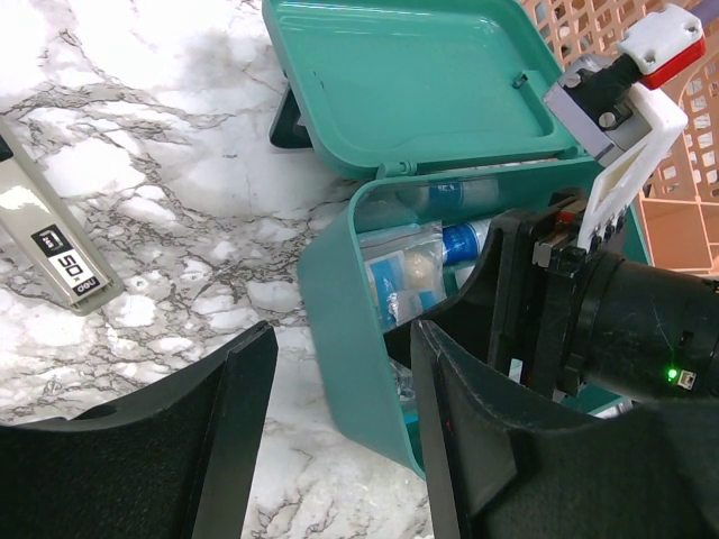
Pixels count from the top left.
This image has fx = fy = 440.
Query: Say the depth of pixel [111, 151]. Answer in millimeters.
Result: 294 mm.
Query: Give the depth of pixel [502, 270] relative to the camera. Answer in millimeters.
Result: 176 mm.
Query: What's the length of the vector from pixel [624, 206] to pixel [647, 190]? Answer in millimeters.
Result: 333 mm.
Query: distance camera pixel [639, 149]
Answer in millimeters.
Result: 153 mm.
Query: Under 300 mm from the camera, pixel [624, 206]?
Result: Yes.
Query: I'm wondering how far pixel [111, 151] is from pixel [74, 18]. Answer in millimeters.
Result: 98 mm.
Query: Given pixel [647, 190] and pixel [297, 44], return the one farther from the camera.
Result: Pixel [647, 190].
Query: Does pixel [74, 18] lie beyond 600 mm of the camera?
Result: No.
